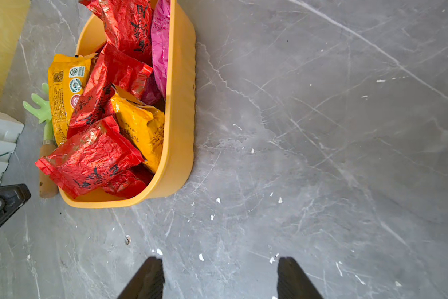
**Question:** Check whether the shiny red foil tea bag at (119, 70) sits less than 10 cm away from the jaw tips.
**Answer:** no

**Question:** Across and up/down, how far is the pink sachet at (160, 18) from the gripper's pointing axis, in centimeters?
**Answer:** The sideways and vertical offset from the gripper's axis to the pink sachet at (160, 18) is 6.5 cm to the left and 6.8 cm up.

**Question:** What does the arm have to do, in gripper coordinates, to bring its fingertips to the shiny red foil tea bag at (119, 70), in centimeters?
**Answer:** The gripper should go 10.0 cm to the left, 2.6 cm up and 18.9 cm forward.

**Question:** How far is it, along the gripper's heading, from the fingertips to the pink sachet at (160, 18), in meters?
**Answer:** 0.249 m.

